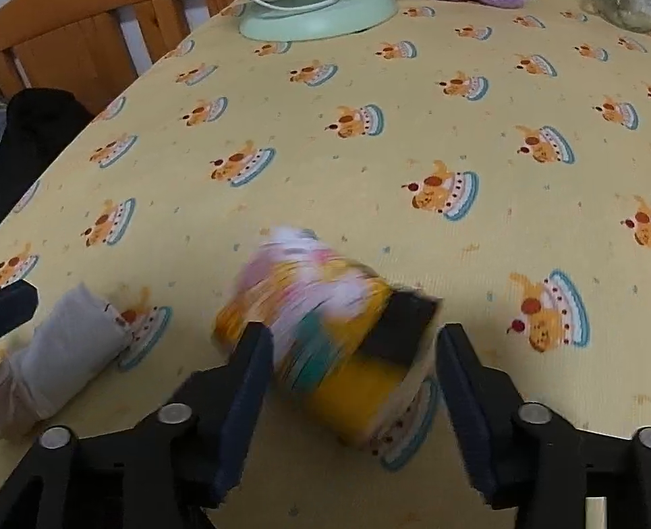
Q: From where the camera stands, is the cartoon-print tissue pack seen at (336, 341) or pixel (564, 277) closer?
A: the cartoon-print tissue pack seen at (336, 341)
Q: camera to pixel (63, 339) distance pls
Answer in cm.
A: 15.1 cm
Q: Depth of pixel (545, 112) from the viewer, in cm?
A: 23.6 cm
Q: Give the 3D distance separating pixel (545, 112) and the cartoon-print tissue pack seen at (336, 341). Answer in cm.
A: 22.0 cm
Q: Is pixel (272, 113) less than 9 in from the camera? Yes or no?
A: no
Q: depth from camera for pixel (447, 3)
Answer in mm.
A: 388 mm
